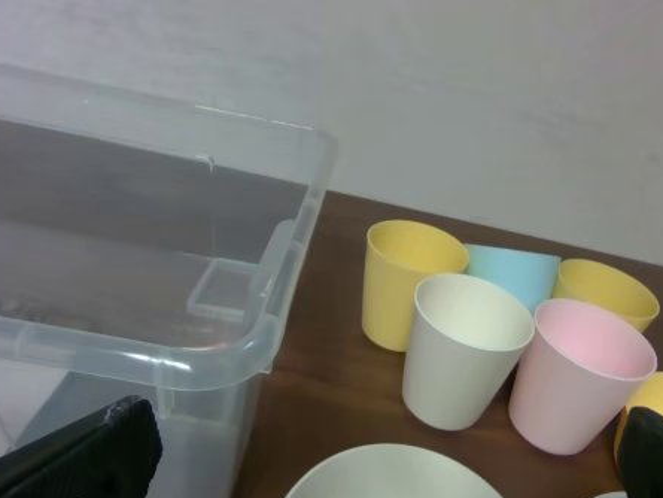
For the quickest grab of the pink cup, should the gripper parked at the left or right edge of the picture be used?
right

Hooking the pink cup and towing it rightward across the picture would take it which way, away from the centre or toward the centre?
away from the centre

